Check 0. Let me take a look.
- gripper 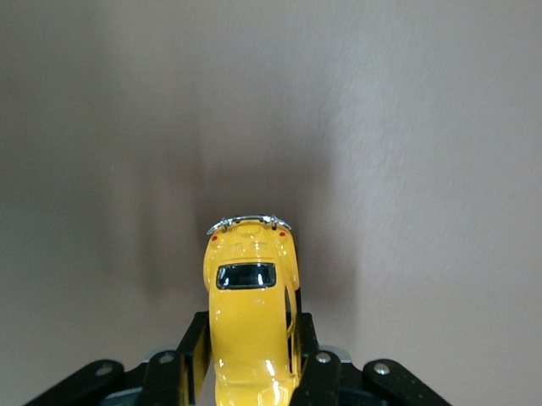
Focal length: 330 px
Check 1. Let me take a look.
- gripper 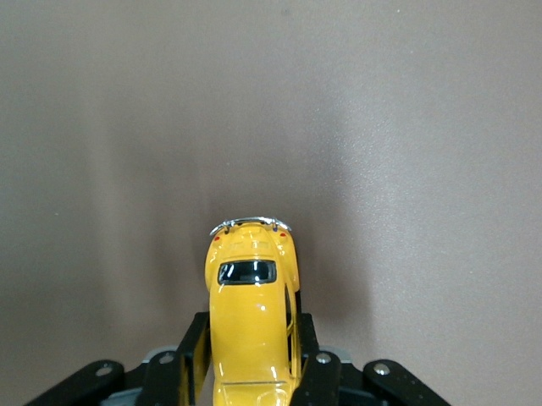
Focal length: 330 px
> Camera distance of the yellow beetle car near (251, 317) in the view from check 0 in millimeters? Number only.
145
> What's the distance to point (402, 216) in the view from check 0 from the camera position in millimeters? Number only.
170
